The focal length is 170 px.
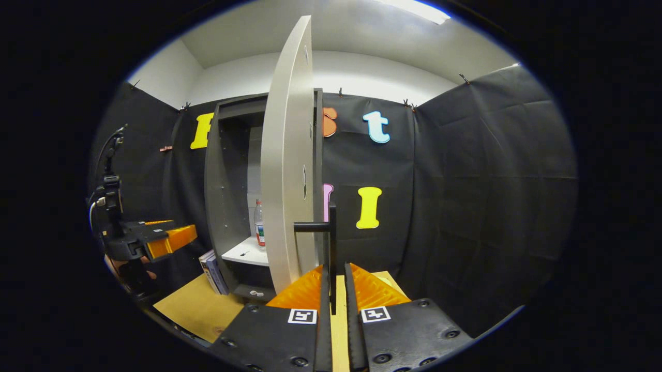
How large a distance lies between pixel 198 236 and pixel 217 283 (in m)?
0.494

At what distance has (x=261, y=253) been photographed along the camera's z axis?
1.779 ft

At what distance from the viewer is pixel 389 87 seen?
1.152 m

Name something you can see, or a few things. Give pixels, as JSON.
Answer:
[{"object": "black door handle", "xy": [331, 243]}, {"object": "tan table", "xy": [197, 309]}]

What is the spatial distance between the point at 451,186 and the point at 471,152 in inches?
10.57

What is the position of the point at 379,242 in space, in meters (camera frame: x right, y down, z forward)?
(0.356, 0.444, 1.142)

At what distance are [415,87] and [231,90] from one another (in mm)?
1652

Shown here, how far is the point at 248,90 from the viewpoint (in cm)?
94.6

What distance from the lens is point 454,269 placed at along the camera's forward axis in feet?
2.151

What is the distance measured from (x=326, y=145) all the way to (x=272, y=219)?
1002 millimetres

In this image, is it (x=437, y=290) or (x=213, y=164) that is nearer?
(x=213, y=164)

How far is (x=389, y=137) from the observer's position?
1.101 m

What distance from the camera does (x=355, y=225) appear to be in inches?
44.00

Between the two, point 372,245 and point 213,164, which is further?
point 372,245

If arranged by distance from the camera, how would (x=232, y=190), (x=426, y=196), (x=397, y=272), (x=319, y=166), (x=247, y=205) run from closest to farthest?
1. (x=319, y=166)
2. (x=232, y=190)
3. (x=247, y=205)
4. (x=426, y=196)
5. (x=397, y=272)

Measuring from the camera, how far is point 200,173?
0.834 m

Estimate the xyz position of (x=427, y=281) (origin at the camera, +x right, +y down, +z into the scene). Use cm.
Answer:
(67.1, 73.4, 84.6)

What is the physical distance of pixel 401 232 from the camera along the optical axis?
114.9cm
